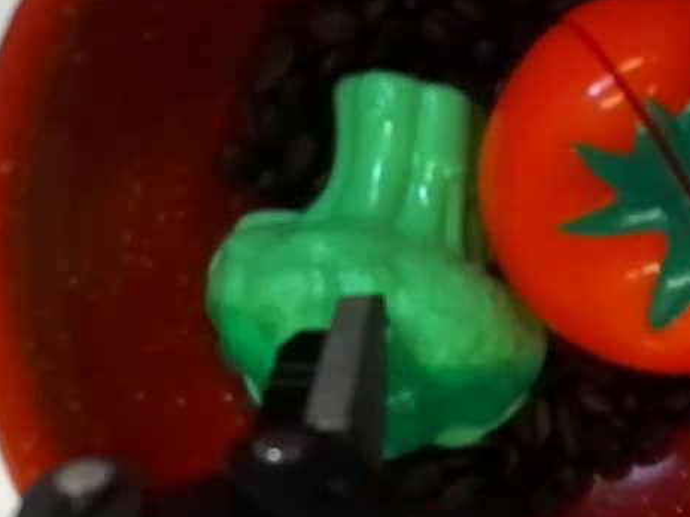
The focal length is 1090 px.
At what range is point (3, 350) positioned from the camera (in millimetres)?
179

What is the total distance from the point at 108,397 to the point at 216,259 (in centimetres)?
2.9

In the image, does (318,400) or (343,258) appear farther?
(343,258)

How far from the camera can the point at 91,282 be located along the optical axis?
19.3 centimetres

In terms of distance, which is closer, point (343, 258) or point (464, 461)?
point (343, 258)

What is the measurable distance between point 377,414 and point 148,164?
0.264 ft

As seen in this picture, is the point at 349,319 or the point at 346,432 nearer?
the point at 346,432

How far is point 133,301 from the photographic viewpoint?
199 mm

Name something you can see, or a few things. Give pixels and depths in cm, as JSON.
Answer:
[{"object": "star-topped tomato", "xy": [669, 182], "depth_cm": 15.9}, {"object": "green broccoli", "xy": [438, 303], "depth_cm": 17.3}]

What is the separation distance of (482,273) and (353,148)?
1.20 inches

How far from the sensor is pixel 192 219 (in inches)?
8.02

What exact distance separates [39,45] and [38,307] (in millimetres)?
42

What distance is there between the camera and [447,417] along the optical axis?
17.9cm

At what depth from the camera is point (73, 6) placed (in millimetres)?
166

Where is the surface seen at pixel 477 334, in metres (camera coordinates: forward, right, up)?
(0.174, 0.021, -0.012)

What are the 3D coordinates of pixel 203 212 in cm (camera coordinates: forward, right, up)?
(20.4, -2.5, 0.9)

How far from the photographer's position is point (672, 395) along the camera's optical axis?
0.202m

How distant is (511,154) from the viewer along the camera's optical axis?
17.1 cm
